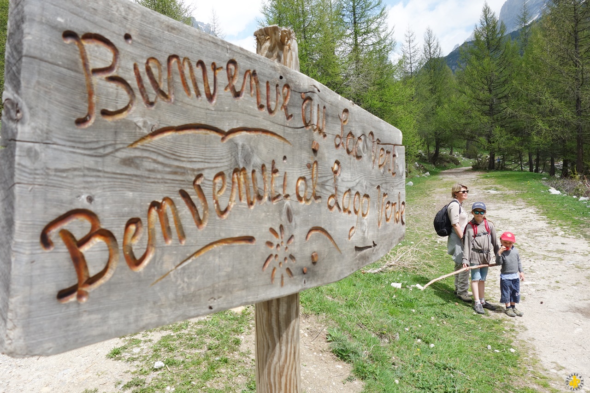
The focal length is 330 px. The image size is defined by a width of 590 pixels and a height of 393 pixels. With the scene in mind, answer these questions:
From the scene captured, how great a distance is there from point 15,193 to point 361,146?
131 centimetres

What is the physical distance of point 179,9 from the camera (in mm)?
14789

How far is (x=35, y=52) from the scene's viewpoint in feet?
2.09

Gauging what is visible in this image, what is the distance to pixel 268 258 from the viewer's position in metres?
1.10

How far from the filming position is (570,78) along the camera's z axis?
56.2 feet

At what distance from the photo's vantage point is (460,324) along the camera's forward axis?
14.7 ft

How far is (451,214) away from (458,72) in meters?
37.1

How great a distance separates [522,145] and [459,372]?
86.2 ft

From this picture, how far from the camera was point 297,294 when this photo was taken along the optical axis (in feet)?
5.16

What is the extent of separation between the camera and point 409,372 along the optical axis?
10.6ft

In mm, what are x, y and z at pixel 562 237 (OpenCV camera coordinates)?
(6478, 1006, 8008)

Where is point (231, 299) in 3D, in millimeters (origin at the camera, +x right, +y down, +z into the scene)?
(-190, 308, 990)

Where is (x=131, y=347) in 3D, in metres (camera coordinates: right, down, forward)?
(-1.48, 1.36, 2.98)

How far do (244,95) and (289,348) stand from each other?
1.17 meters

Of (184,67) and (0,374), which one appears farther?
(0,374)

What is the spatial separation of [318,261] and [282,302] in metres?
0.32

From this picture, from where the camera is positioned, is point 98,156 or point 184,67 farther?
point 184,67

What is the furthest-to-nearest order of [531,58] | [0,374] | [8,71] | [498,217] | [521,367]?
[531,58] > [498,217] > [521,367] > [0,374] > [8,71]

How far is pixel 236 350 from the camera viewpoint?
3062 mm

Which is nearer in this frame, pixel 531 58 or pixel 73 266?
pixel 73 266

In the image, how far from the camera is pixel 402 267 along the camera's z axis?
620 centimetres

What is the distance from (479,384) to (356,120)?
10.2ft

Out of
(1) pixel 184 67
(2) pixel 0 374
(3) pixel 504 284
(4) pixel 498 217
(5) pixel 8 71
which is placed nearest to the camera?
(5) pixel 8 71
